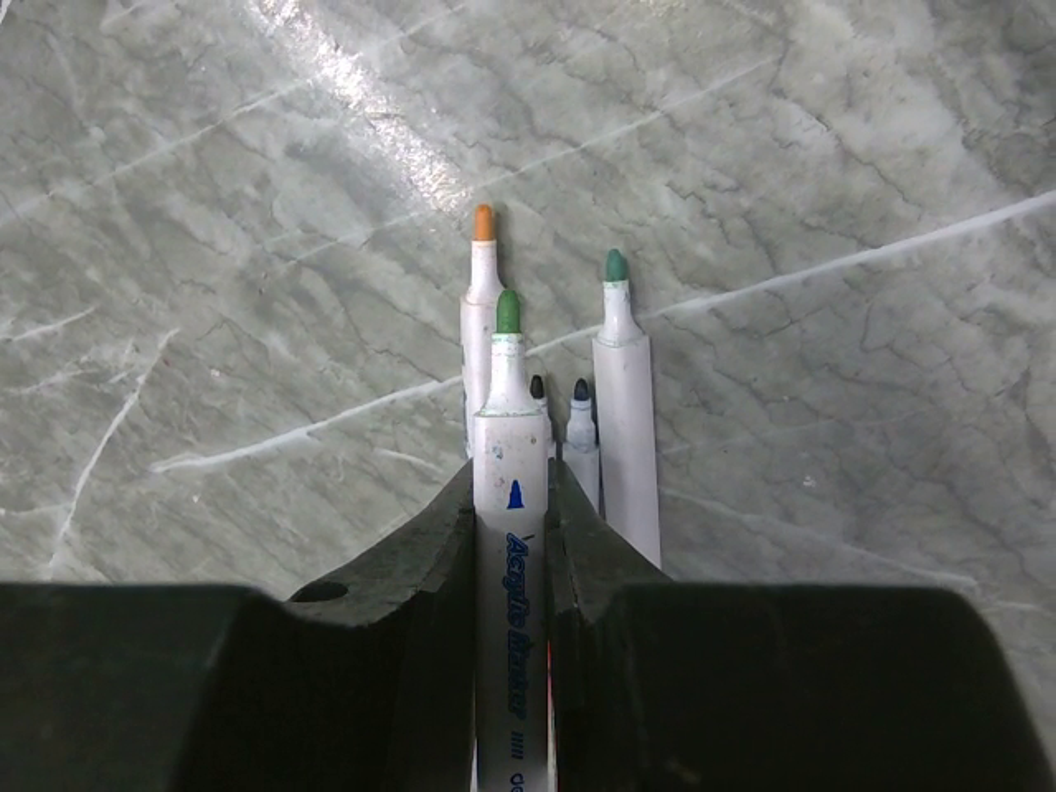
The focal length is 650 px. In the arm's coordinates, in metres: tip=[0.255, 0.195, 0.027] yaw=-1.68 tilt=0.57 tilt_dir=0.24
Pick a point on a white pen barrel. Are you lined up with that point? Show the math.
White pen barrel: at (512, 553)
Where the gripper would land: (533, 443)
Gap right in the image ≈ 0.010 m (measured parallel to the ground, though from here the point appears left of the landing spot)
Gap up in the image ≈ 0.005 m (measured parallel to the ground, though from here the point appears below the landing spot)
Image right, in the arm's axes = (cos(yaw), sin(yaw)) = (cos(-1.68), sin(-1.68)) = (-0.109, -0.994)
Image up, in the arm's axes = (-sin(yaw), cos(yaw)) = (0.994, -0.109)
Move = gap right × image right + gap up × image up = 0.010 × (-0.109, -0.994) + 0.005 × (0.994, -0.109) = (0.004, -0.010) m
Target = tip + move = (0.255, 0.195) + (0.004, -0.010) = (0.259, 0.185) m
Length of the move = √(0.004² + (-0.010)²) = 0.011 m
Lined up (within 0.02 m)? 0.011 < 0.02, so yes
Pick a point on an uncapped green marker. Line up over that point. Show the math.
Uncapped green marker: at (509, 405)
Where the gripper would land: (533, 443)
Gap right in the image ≈ 0.007 m (measured parallel to the ground, though from here the point appears left of the landing spot)
Gap up in the image ≈ 0.028 m
Image right, in the arm's axes = (cos(yaw), sin(yaw)) = (cos(-1.68), sin(-1.68)) = (-0.109, -0.994)
Image up, in the arm's axes = (-sin(yaw), cos(yaw)) = (0.994, -0.109)
Move = gap right × image right + gap up × image up = 0.007 × (-0.109, -0.994) + 0.028 × (0.994, -0.109) = (0.027, -0.010) m
Target = tip + move = (0.255, 0.195) + (0.027, -0.010) = (0.282, 0.185) m
Length of the move = √(0.027² + (-0.010)²) = 0.029 m
Already lined up (within 0.02 m)? 0.029 ≥ 0.02, so no
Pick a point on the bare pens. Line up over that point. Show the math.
Bare pens: at (626, 413)
Where the gripper would land: (533, 443)
Gap right in the image ≈ 0.024 m
Gap up in the image ≈ 0.014 m
Image right, in the arm's axes = (cos(yaw), sin(yaw)) = (cos(-1.68), sin(-1.68)) = (-0.109, -0.994)
Image up, in the arm's axes = (-sin(yaw), cos(yaw)) = (0.994, -0.109)
Move = gap right × image right + gap up × image up = 0.024 × (-0.109, -0.994) + 0.014 × (0.994, -0.109) = (0.011, -0.025) m
Target = tip + move = (0.255, 0.195) + (0.011, -0.025) = (0.266, 0.170) m
Length of the move = √(0.011² + (-0.025)²) = 0.027 m
Already lined up (within 0.02 m)? 0.027 ≥ 0.02, so no
